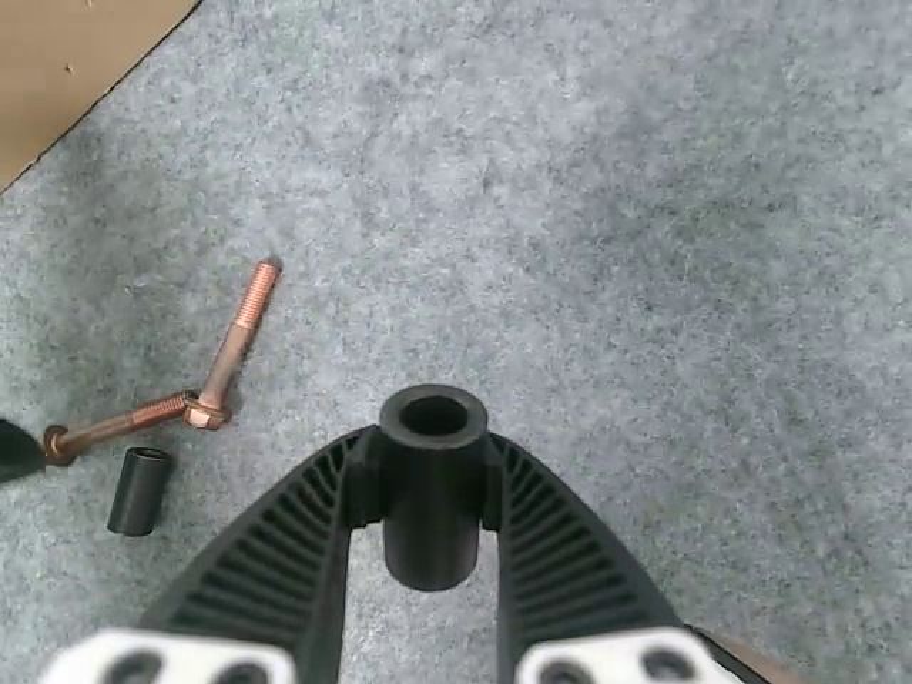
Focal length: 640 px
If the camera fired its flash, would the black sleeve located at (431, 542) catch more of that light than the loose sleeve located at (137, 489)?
Yes.

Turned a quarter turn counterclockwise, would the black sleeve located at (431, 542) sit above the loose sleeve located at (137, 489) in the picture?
Yes.

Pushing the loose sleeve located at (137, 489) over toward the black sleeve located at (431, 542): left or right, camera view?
Right.

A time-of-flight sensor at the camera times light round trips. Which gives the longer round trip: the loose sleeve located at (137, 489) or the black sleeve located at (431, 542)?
The loose sleeve.

